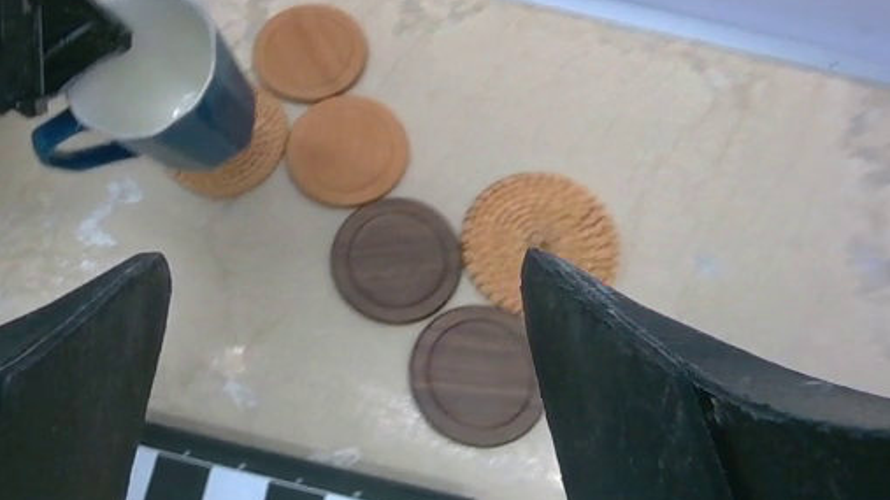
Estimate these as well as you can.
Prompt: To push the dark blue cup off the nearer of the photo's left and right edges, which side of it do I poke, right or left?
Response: Right.

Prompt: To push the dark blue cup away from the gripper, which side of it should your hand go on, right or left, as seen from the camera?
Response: Right.

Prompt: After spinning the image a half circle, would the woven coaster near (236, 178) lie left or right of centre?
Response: Right.

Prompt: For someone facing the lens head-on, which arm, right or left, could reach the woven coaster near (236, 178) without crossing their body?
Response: Right.

